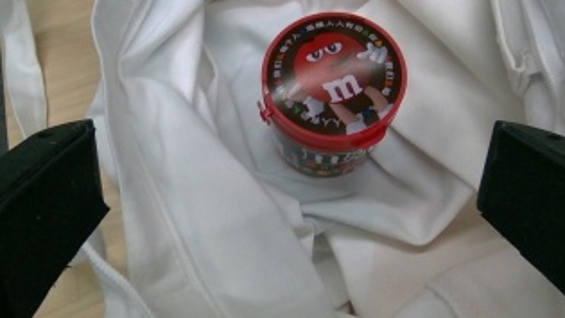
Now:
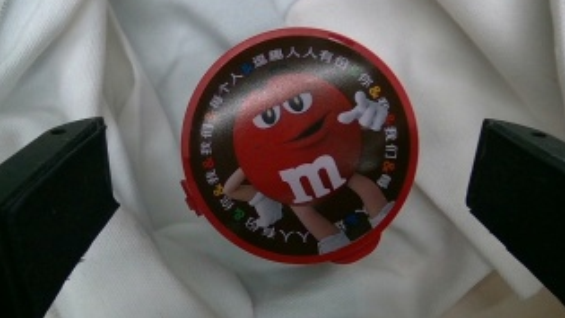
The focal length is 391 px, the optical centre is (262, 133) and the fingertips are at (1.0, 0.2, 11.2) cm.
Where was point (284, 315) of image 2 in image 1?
[321, 210]
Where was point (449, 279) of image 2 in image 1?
[442, 204]
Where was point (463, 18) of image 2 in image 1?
[441, 32]
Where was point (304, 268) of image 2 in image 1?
[334, 186]
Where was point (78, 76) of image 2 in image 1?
[184, 58]
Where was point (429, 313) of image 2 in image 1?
[430, 232]
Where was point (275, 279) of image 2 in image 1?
[314, 196]
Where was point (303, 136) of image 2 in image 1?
[336, 65]
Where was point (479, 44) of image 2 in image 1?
[454, 49]
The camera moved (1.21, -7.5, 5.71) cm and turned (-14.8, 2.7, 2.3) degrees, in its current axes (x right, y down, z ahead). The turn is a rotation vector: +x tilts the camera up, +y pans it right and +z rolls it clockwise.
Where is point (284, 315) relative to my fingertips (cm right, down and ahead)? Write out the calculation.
In image 1: (321, 210)
Lens distortion: small
Without the rotation = (321, 210) rotated by (14.8, -2.7, -2.3) degrees = (302, 106)
Parallax in y = 106 - 315 = -209 px
Pixels from centre = 106 - 133 = -27 px
Depth = (focal length × move down - pixels from centre × move ahead) / parallax = (391 × (-7.5) - (-27) × 5.71) / (-209) = (-2932.5 - (-154.17)) / (-209) = -2778.33 / (-209) = 13.3 cm
Right of the camera = (x - centre x) × depth / focal length = (284 - 262) × 13.3 / 391 = 0.7 cm
Down from the camera = (y - centre y) × depth / focal length = (315 - 133) × 13.3 / 391 = 6.2 cm
Offset = (right, down, depth) - fingertips = (0.7, 6.2, 13.3) - (1.0, 0.2, 11.2) = (-0.3, 6.0, 2.1) cm
Between the fingers? no
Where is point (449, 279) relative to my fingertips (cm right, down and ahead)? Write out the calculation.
In image 1: (442, 204)
Lens distortion: small
Without the rotation = (442, 204) rotated by (14.8, -2.7, -2.3) degrees = (419, 95)
Parallax in y = 95 - 279 = -184 px
Pixels from centre = 95 - 133 = -38 px
Depth = (focal length × move down - pixels from centre × move ahead) / parallax = (391 × (-7.5) - (-38) × 5.71) / (-184) = (-2932.5 - (-216.98)) / (-184) = -2715.52 / (-184) = 14.8 cm
Right of the camera = (x - centre x) × depth / focal length = (449 - 262) × 14.8 / 391 = 7.1 cm
Down from the camera = (y - centre y) × depth / focal length = (279 - 133) × 14.8 / 391 = 5.5 cm
Offset = (right, down, depth) - fingertips = (7.1, 5.5, 14.8) - (1.0, 0.2, 11.2) = (6.1, 5.3, 3.6) cm
Between the fingers? no
